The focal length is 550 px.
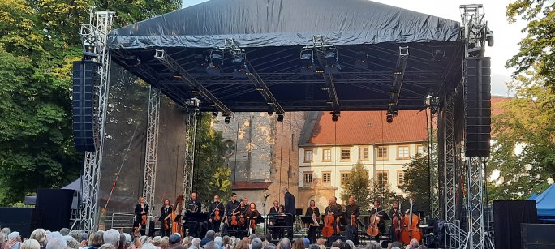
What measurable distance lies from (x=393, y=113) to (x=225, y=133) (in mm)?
22746

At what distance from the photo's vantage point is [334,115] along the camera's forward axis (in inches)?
734

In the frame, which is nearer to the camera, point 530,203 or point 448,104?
point 530,203

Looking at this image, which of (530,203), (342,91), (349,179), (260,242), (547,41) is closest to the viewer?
(260,242)

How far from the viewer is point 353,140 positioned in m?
31.4

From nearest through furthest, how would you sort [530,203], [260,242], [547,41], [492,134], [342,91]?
[260,242] → [530,203] → [547,41] → [342,91] → [492,134]

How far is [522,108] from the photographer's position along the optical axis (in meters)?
24.5

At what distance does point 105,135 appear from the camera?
13661mm

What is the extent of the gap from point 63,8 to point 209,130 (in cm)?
1194

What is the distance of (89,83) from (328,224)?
7416 mm

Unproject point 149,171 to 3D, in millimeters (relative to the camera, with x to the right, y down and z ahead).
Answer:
(-3804, 1402, 16309)

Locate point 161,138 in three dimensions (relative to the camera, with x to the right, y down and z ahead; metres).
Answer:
(-3.58, 0.43, 16.99)

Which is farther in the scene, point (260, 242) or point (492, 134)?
point (492, 134)

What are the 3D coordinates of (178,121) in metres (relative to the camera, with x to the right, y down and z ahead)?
(-3.31, -0.11, 18.41)

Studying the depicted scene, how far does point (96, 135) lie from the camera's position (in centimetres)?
1264

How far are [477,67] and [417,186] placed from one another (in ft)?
51.9

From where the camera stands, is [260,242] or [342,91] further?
[342,91]

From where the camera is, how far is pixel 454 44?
40.1 ft

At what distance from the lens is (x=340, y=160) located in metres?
33.9

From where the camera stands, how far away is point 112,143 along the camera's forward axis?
14.3m

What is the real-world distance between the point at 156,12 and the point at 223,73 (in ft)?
27.1

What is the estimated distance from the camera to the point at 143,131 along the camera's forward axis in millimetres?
16072

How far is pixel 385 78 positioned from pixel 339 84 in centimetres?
168
